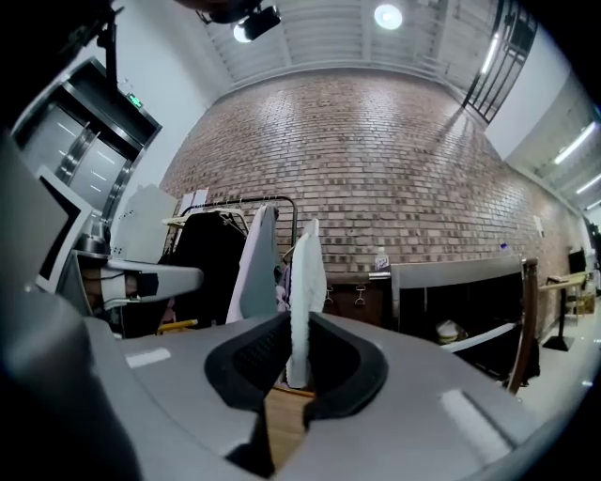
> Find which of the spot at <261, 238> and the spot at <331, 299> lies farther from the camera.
the spot at <261, 238>
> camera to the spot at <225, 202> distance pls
92.3 cm
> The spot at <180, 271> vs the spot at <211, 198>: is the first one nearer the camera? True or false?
true
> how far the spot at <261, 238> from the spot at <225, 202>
60.7 cm
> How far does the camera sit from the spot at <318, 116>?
137.4 cm
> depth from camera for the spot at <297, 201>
107.4 cm
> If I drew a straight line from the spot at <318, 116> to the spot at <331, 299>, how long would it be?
191.3 cm
